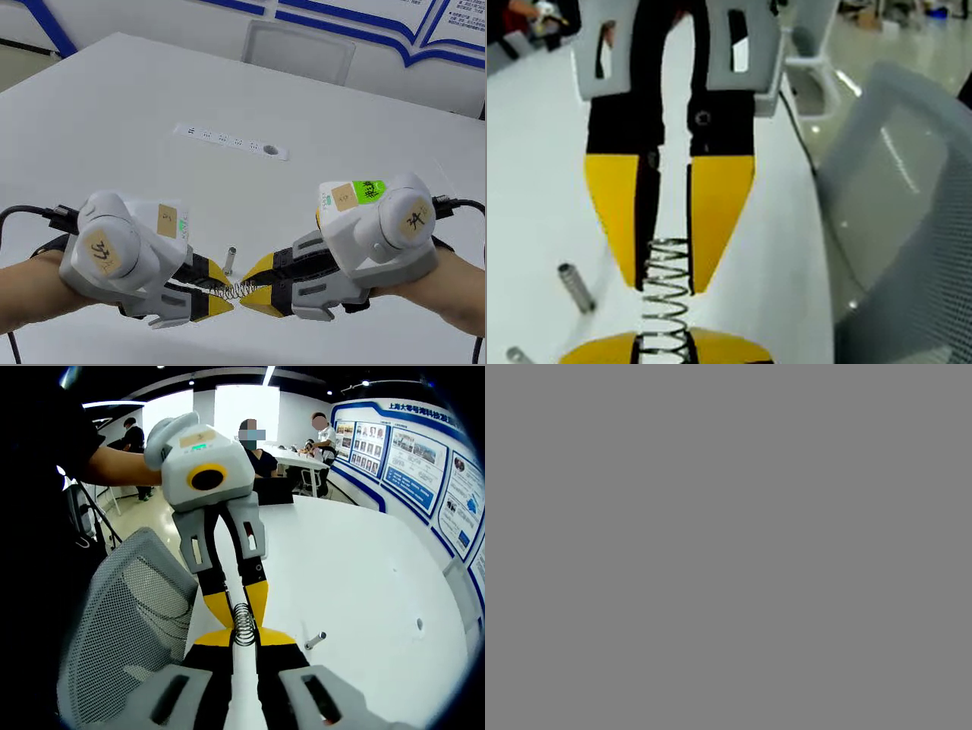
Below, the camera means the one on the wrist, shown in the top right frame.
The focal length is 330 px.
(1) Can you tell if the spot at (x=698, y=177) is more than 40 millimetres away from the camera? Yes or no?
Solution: Yes.
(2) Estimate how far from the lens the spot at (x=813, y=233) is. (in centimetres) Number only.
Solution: 32.7
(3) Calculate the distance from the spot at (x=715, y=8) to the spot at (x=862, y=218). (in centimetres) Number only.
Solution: 27.7
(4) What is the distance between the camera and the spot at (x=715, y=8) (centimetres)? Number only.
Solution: 11.1
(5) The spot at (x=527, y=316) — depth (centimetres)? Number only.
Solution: 24.2
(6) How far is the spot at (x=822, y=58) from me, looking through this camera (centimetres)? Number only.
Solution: 99.8
